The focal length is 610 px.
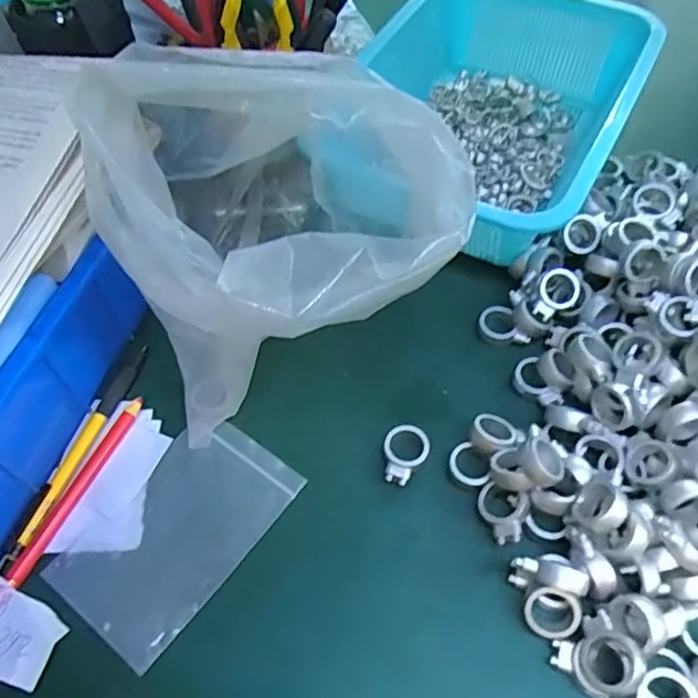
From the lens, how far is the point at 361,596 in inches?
12.57

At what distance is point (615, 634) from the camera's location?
283 mm

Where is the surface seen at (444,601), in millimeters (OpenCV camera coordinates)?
(49, 129, 313)

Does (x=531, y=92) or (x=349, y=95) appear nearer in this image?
(x=349, y=95)

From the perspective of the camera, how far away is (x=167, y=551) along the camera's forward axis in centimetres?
33.5

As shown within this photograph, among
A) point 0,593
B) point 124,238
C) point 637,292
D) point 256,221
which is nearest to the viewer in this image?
point 124,238

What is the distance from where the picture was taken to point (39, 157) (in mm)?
310

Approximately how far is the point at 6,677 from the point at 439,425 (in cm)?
25.7

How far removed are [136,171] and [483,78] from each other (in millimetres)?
373

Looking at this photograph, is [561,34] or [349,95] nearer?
[349,95]

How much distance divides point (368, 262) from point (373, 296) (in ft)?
0.057

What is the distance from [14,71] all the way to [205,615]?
1.018 feet

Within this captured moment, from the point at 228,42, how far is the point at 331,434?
24.6 centimetres

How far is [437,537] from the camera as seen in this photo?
331 millimetres

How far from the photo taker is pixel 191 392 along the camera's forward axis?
0.376 metres

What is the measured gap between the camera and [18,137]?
320 mm

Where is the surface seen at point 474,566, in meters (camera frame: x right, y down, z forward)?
(0.066, 0.114, 0.321)

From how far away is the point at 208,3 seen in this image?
1.184ft

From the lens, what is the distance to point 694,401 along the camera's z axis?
0.333 m

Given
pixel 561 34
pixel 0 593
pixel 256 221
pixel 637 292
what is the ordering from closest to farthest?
pixel 0 593, pixel 637 292, pixel 256 221, pixel 561 34

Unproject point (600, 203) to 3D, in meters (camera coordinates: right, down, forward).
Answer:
(0.173, -0.100, 0.423)

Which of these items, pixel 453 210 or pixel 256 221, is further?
pixel 256 221

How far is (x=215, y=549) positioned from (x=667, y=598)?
22.9cm
